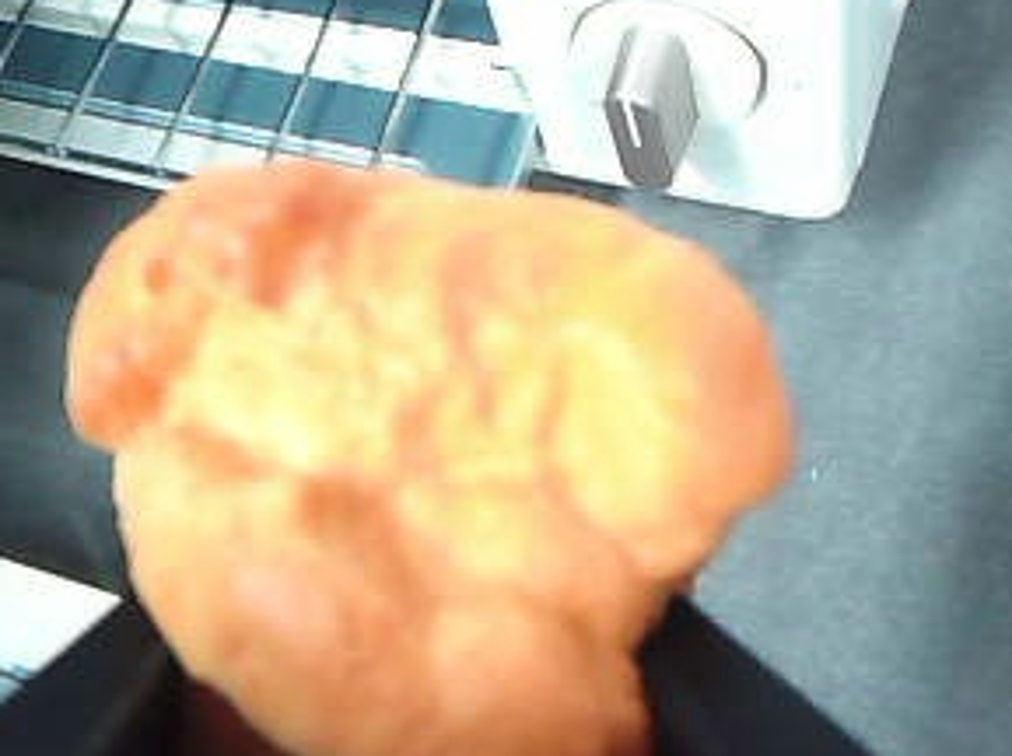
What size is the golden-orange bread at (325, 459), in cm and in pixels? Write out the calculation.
Actual size ≈ 4.2 cm
Edges: (70, 356), (668, 597)
Size in the image = √((668 - 70)² + (597 - 356)²) = 645 px
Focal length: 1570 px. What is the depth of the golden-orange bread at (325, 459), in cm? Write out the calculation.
Depth = focal length · actual size / size in the image = 1570 · 4.2 / 645 = 10.2 cm
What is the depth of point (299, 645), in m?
0.09
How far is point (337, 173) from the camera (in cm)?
11.2
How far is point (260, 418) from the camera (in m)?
0.10
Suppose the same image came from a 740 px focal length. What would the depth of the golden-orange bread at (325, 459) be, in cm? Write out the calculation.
Depth = focal length · actual size / size in the image = 740 · 4.2 / 645 = 4.8 cm
